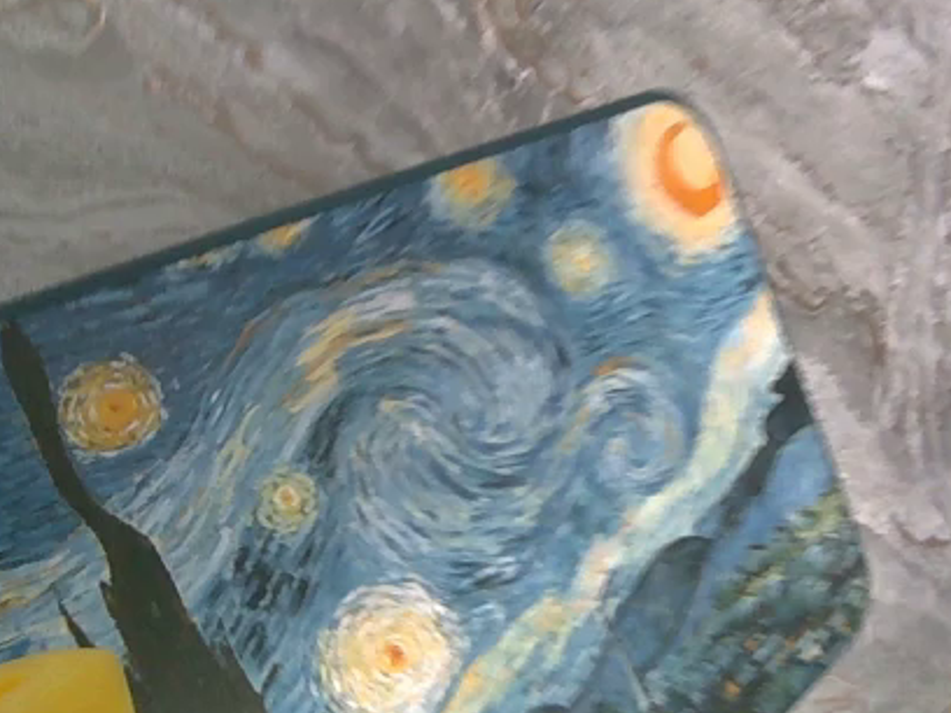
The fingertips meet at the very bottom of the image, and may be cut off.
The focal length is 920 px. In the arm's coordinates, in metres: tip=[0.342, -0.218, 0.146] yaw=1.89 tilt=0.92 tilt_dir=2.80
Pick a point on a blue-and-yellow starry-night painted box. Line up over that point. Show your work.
Blue-and-yellow starry-night painted box: pixel (469, 497)
Spot straight below the gripper: (318, 658)
Offset right in the picture ≈ 0.025 m
Offset up in the picture ≈ 0.023 m
Picture right, in the arm's axes = (cos(yaw), sin(yaw)) = (cos(1.89), sin(1.89)) = (-0.314, 0.949)
Picture up, in the arm's axes = (-sin(yaw), cos(yaw)) = (-0.949, -0.314)
Move = offset right × picture right + offset up × picture up = 0.025 × (-0.314, 0.949) + 0.023 × (-0.949, -0.314) = (-0.030, 0.017) m
New position = tip + move = (0.342, -0.218) + (-0.030, 0.017) = (0.312, -0.201) m
Length of the move = √((-0.030)² + 0.017²) = 0.034 m
Lined up already (within 0.02 m)? 0.034 ≥ 0.02, so no
